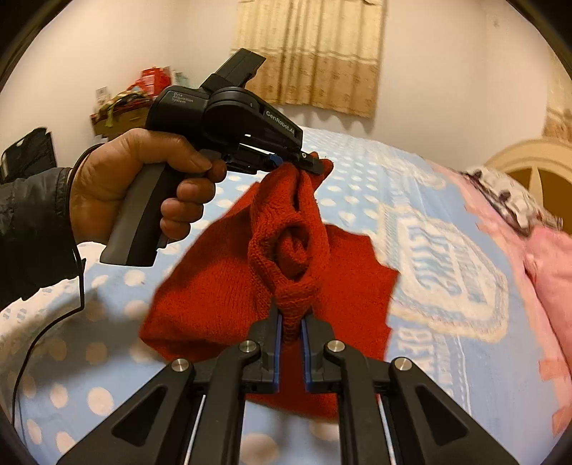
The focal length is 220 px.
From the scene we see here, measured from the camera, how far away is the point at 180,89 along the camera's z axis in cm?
10.5

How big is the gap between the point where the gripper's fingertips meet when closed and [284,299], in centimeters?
3.2

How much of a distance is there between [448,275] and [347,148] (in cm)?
69.7

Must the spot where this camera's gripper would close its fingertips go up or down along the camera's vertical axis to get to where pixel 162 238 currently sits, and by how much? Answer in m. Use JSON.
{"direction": "up", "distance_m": 0.042}

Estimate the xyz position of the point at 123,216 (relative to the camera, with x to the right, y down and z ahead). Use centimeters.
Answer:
(-11.0, -1.9, 11.5)

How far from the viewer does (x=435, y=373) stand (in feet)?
0.53

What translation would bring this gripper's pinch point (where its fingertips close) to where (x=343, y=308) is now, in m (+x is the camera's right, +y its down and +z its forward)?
(0.056, 0.028, 0.087)

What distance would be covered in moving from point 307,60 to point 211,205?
1953 millimetres

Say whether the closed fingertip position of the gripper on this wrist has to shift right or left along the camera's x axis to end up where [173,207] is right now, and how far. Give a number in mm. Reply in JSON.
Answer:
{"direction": "left", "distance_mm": 77}

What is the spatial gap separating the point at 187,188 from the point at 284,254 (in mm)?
79

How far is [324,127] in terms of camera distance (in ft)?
6.24

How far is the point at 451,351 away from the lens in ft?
0.60

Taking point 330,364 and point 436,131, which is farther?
point 436,131

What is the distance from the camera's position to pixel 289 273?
0.12m

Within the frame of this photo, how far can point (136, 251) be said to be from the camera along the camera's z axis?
0.391ft

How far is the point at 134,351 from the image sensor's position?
15.3 cm

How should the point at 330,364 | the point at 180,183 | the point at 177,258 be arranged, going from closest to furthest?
the point at 330,364
the point at 180,183
the point at 177,258

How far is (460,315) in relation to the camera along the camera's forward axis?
8.90 inches

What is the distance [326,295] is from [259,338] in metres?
0.16

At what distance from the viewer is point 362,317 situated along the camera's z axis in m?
0.21

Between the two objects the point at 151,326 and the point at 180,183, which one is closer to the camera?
the point at 180,183

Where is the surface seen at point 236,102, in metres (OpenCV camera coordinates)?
(-0.031, -0.086, 0.109)

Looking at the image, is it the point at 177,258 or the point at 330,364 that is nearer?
the point at 330,364

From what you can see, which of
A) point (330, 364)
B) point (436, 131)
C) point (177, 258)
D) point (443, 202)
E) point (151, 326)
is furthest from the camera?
point (436, 131)

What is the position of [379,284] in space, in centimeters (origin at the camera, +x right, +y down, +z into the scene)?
(11.0, 4.7, 24.7)

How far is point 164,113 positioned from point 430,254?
1.336 feet

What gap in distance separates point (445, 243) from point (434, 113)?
1.92m
